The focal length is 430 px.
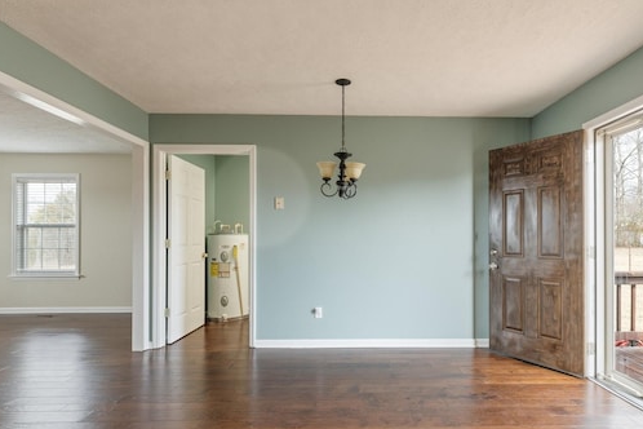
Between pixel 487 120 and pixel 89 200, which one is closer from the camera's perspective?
pixel 487 120

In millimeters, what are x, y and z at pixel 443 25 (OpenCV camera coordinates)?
(733, -1126, 2575)

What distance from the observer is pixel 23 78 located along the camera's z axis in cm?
293

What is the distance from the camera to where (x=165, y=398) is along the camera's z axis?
123 inches

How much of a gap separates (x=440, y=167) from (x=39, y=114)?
13.8ft

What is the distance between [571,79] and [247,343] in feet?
13.1

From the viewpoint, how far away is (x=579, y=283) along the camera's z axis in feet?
11.1

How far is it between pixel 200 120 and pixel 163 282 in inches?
68.2

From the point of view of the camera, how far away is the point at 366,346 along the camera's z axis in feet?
14.4

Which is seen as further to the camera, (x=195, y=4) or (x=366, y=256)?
(x=366, y=256)

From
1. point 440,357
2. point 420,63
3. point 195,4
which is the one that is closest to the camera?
point 195,4

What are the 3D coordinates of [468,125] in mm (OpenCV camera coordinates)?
(1554, -932, 4496)

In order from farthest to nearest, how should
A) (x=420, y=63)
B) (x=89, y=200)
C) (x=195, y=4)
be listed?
(x=89, y=200), (x=420, y=63), (x=195, y=4)

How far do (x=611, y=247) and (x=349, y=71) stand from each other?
101 inches

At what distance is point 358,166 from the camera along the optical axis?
3.68 m

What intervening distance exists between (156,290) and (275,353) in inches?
55.3

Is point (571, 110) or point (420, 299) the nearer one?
point (571, 110)

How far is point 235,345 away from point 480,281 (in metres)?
2.67

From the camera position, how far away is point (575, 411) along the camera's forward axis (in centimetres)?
267

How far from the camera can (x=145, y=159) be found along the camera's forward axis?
459 cm

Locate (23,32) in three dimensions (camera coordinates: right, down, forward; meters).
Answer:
(-1.83, -1.12, 2.90)

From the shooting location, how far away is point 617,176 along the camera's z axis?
10.9ft

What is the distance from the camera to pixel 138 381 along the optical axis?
3526mm
